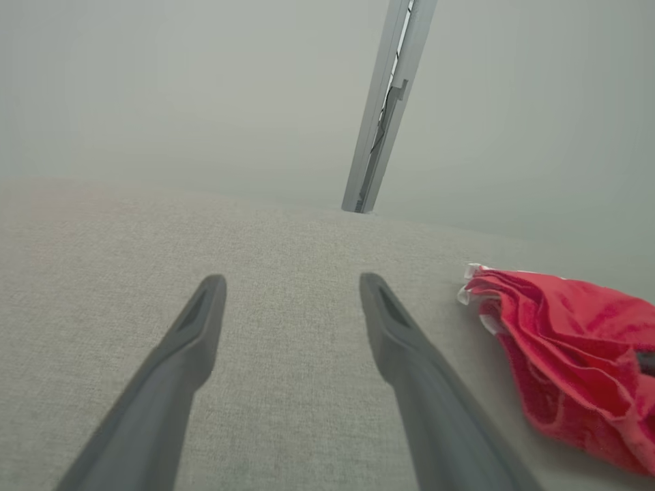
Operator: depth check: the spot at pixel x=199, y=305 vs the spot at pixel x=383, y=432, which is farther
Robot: the spot at pixel x=383, y=432
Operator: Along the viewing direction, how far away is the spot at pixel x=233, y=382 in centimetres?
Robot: 18.4 centimetres
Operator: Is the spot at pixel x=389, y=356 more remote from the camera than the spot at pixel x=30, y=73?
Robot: nope
